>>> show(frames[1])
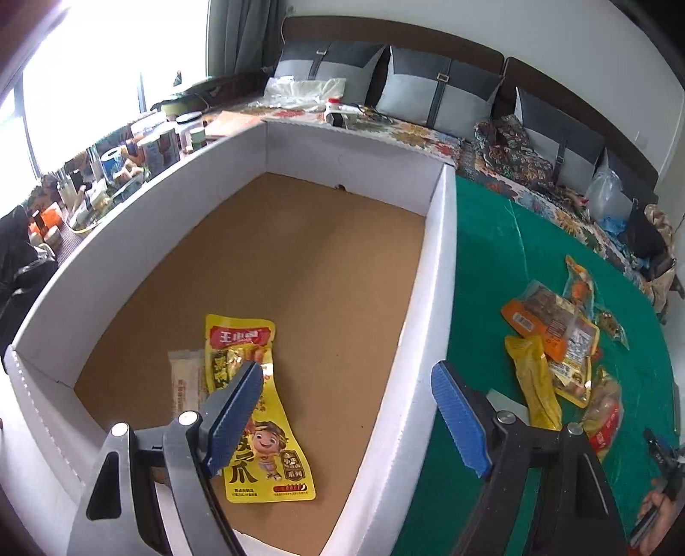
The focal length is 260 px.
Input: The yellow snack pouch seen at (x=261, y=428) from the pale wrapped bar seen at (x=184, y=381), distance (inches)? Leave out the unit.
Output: 3.1
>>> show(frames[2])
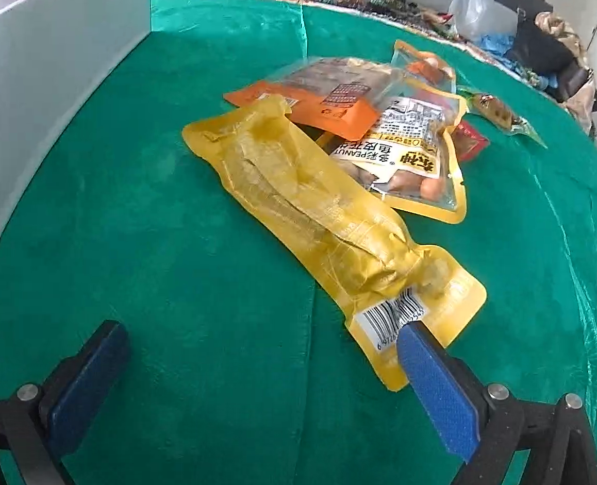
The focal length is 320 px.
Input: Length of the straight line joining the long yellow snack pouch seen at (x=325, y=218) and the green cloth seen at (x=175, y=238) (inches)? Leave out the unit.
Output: 2.6
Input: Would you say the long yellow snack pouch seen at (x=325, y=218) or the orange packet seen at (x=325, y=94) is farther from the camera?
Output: orange packet
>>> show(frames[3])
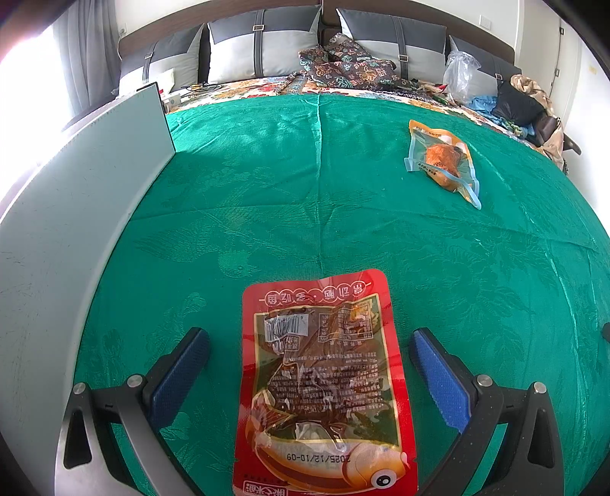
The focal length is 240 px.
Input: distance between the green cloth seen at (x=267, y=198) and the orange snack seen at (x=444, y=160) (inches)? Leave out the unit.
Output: 6.8
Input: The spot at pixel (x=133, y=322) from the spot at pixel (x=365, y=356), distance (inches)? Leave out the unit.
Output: 5.2
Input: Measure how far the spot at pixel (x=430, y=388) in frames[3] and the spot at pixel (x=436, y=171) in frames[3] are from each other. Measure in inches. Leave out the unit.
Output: 7.0
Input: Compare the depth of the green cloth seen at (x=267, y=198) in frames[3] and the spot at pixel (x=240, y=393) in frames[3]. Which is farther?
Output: green cloth seen at (x=267, y=198) in frames[3]
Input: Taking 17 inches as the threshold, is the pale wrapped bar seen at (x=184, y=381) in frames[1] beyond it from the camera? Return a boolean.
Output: False
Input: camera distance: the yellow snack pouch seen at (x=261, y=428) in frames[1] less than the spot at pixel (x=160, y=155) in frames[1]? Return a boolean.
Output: True
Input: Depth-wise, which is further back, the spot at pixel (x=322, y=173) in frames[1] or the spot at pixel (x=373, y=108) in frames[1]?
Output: spot at pixel (x=373, y=108) in frames[1]
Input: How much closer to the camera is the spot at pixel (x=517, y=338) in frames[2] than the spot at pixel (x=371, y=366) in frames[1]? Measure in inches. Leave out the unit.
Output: 3.4
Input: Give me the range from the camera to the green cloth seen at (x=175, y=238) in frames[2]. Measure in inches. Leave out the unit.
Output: 5.1
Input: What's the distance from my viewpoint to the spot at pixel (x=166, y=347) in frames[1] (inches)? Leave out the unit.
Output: 7.8
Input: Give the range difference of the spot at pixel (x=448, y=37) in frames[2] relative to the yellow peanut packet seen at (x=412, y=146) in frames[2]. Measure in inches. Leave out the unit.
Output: 26.1
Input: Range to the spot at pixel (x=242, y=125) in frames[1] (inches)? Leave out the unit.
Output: 27.1
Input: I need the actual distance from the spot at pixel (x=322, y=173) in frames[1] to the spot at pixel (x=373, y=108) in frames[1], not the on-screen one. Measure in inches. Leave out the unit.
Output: 37.9
